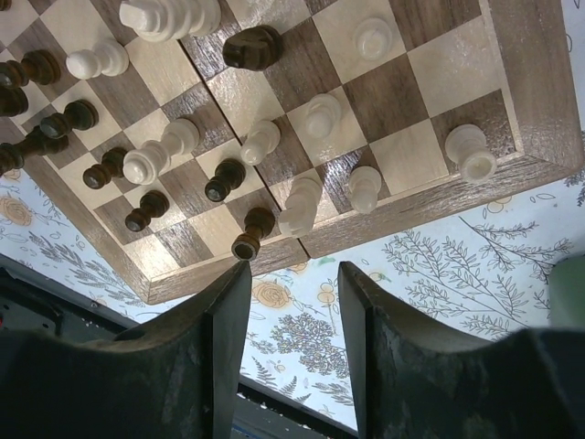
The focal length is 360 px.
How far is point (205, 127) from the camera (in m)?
0.184
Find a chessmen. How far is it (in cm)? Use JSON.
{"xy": [155, 205], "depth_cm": 20.7}
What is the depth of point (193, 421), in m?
0.071
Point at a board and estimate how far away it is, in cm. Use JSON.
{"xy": [484, 63], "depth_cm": 14.6}
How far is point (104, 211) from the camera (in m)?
0.231
